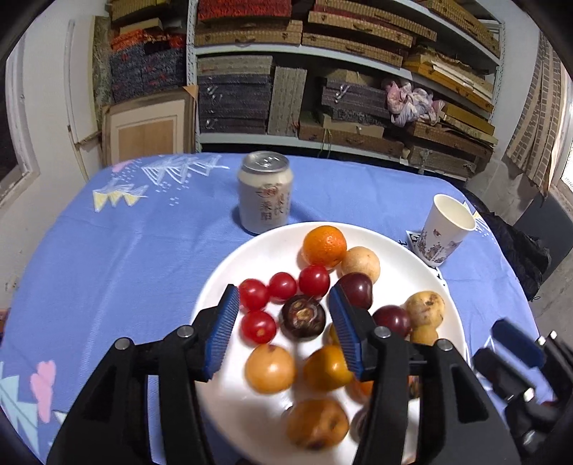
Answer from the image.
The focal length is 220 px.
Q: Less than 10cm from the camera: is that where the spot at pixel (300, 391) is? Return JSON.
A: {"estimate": false}
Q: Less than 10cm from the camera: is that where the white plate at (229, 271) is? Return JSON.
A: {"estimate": false}
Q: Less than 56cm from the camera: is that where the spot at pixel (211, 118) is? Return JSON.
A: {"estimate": false}
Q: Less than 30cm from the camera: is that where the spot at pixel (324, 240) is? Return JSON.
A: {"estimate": true}
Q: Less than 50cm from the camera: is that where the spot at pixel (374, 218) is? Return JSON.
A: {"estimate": true}
